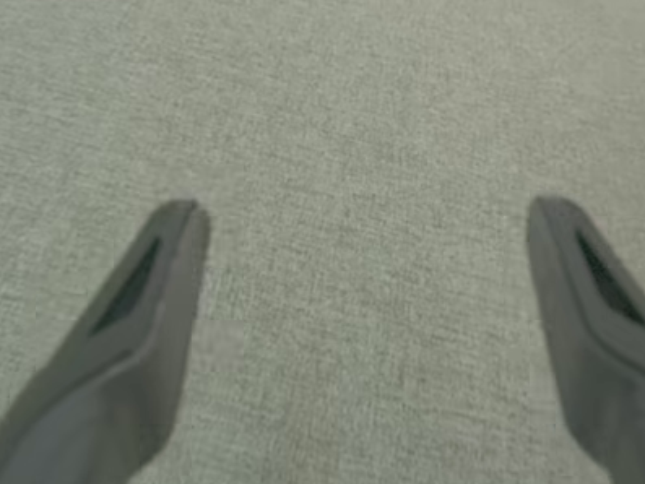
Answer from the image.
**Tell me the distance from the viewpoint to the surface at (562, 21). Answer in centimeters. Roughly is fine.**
34

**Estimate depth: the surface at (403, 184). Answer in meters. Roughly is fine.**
0.24

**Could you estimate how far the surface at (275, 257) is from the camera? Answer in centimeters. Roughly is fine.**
21

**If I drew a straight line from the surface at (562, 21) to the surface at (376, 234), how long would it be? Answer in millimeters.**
178

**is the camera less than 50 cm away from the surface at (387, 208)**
Yes.

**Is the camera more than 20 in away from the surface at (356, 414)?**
No.

